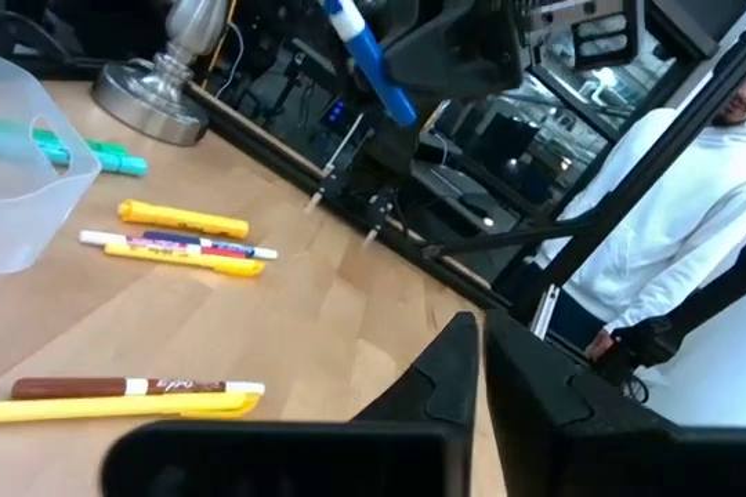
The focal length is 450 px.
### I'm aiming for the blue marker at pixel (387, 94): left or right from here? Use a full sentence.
Compared with the jaws, the blue marker at pixel (387, 94) is off to the left.

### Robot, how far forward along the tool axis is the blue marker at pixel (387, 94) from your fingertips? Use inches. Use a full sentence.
Ignoring sideways offset, the blue marker at pixel (387, 94) is ahead of the fingertips along the approach axis by 4.8 in.

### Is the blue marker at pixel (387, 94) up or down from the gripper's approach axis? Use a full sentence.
To aim directly at the blue marker at pixel (387, 94), the end effector must shift, in its own frame, up.

